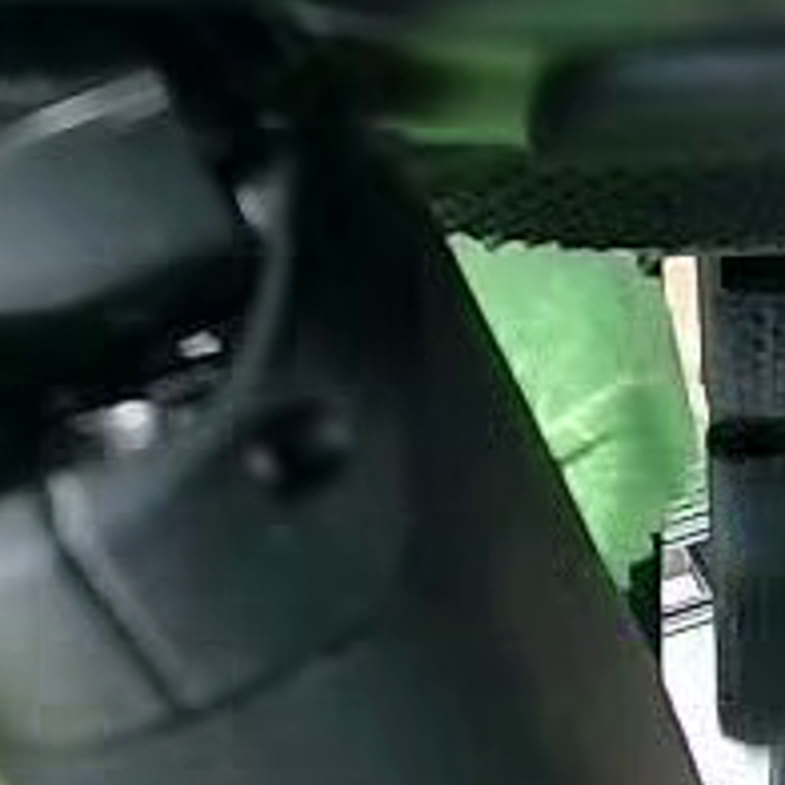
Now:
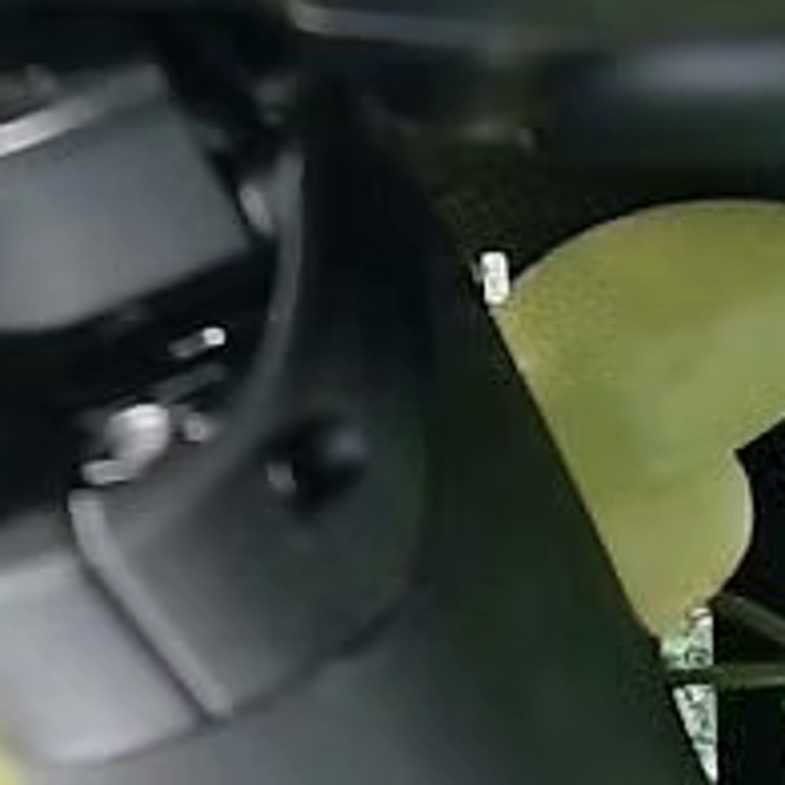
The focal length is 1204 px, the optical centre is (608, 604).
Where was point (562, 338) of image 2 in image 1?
moved
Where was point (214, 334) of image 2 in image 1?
moved
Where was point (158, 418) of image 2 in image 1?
moved
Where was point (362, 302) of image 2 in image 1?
on the gripper
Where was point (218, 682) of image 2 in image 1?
moved
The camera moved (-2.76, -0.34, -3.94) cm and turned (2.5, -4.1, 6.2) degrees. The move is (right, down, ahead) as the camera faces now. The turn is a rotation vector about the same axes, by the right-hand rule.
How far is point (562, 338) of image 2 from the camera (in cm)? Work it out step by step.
In image 1: it moved, so can't triangulate
Estimated depth ≈ 7.9 cm
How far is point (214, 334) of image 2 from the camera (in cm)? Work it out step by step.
In image 1: it moved, so can't triangulate
Estimated depth ≈ 5.6 cm
